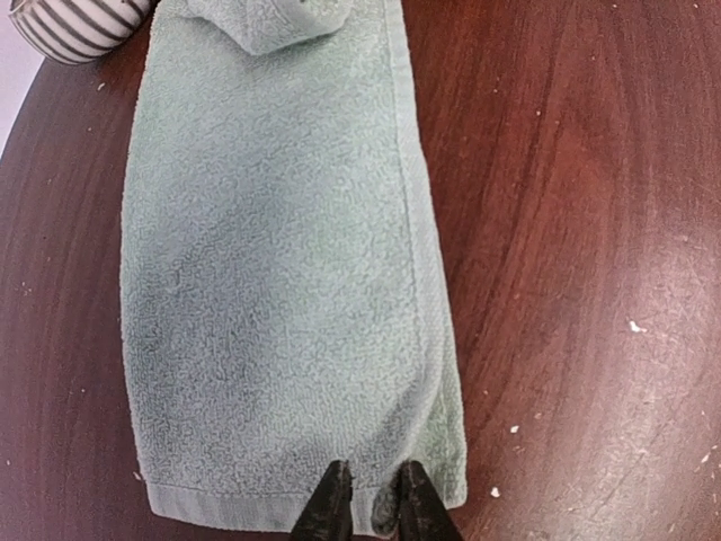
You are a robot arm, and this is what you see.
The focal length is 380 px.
viewer distance to the spot at pixel (x=629, y=260): 0.098 meters
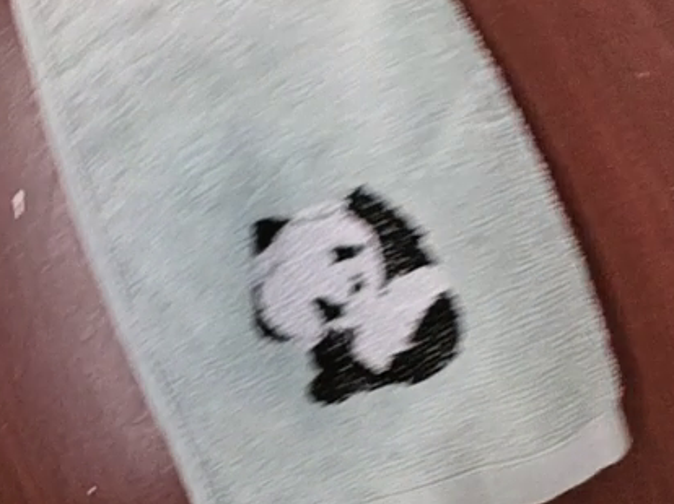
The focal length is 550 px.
viewer distance to the spot at pixel (x=116, y=322): 0.163 meters
